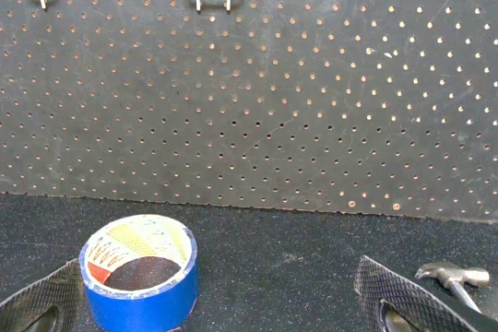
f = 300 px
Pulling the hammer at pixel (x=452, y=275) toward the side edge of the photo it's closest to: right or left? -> Right
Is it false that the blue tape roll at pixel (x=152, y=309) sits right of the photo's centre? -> Yes
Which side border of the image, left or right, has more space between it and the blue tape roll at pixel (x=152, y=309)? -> Right
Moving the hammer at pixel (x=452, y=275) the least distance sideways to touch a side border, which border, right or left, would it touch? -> Right
